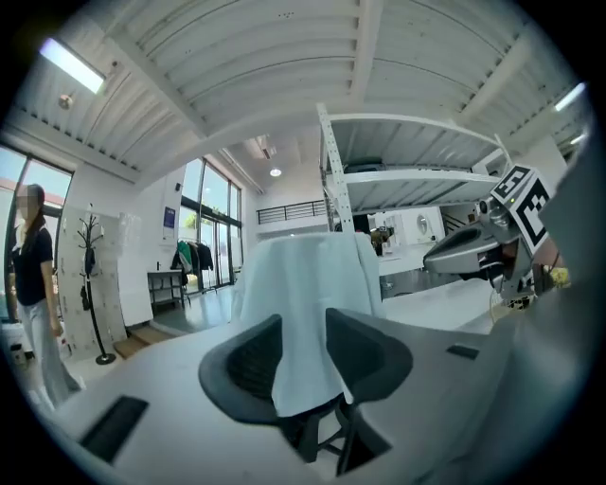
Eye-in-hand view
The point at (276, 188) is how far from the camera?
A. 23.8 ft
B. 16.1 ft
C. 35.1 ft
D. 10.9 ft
A
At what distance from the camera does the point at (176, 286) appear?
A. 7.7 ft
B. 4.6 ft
A
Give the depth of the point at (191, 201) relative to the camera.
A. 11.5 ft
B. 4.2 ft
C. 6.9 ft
A
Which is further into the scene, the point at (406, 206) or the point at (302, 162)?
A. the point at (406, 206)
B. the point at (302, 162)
B
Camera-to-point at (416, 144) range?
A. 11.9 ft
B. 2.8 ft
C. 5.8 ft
B
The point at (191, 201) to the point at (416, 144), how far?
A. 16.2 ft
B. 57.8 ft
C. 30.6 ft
A
